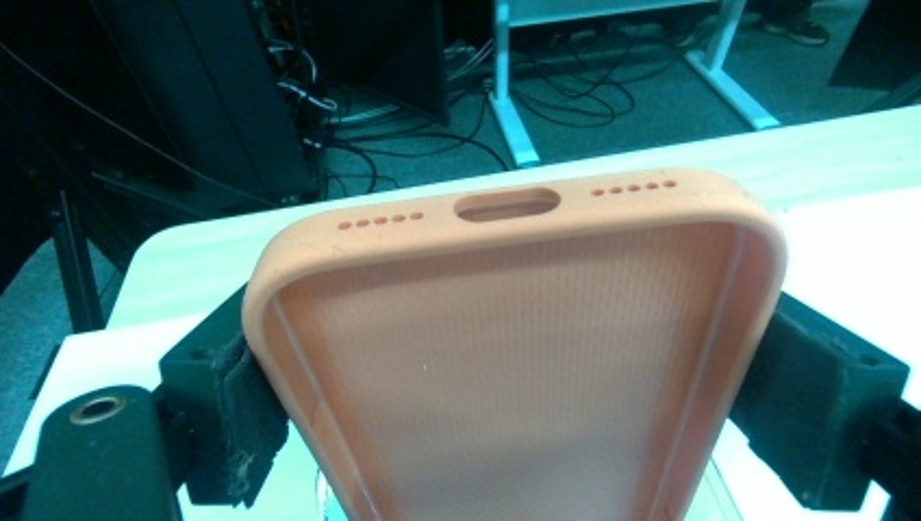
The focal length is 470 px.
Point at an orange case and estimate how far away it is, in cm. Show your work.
Position in the image: (502, 337)
Edge pixels: (253, 347), (755, 343)
Apparent size = sqrt((755 - 253)^2 + (347 - 343)^2) = 502 px
Real size: about 7.3 cm
Depth = focal length * real size / apparent size = 470 * 7.3 / 502 = 6.8 cm
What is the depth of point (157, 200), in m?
1.055
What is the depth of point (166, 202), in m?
1.065
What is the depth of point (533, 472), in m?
0.094
